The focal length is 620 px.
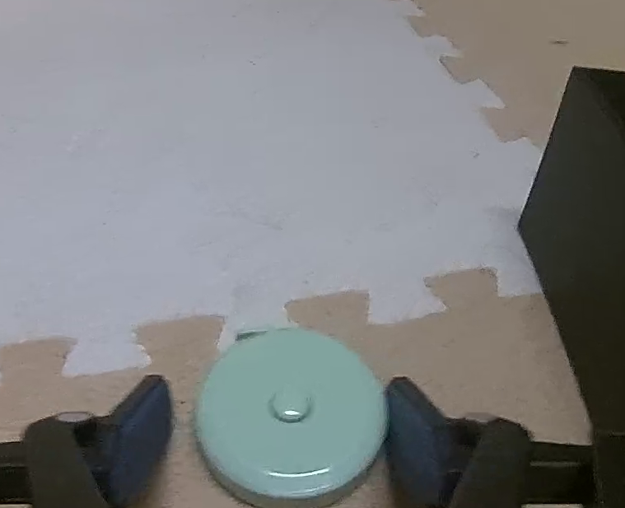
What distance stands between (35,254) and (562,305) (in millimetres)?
178

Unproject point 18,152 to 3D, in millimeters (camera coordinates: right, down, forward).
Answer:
(-123, -42, 235)

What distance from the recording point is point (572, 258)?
17.9cm

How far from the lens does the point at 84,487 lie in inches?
3.08

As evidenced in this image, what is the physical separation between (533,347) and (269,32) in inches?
8.45

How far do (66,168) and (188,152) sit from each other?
0.164ft

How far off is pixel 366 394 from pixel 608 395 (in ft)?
0.23

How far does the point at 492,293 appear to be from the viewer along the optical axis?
200 mm

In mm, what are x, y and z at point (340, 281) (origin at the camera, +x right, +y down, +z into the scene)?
(9, 9, 200)

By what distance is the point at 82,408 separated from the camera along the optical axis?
0.532ft

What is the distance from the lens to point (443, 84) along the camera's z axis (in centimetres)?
28.7

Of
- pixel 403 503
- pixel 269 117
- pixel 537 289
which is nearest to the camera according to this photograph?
pixel 403 503

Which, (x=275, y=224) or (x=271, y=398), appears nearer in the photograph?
(x=271, y=398)

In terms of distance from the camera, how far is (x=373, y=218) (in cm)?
22.1

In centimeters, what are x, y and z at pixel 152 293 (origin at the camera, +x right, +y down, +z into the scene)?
(-5.1, 1.3, 19.2)

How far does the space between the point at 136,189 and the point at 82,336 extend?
6.7cm

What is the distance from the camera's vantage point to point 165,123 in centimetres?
25.3

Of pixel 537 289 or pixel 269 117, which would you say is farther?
pixel 269 117

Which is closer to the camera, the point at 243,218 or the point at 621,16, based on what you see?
the point at 243,218

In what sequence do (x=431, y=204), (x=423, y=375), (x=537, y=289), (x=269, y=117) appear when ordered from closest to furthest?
(x=423, y=375) < (x=537, y=289) < (x=431, y=204) < (x=269, y=117)

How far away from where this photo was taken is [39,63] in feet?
0.93

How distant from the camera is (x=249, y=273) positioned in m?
0.20

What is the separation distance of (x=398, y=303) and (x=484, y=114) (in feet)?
0.40
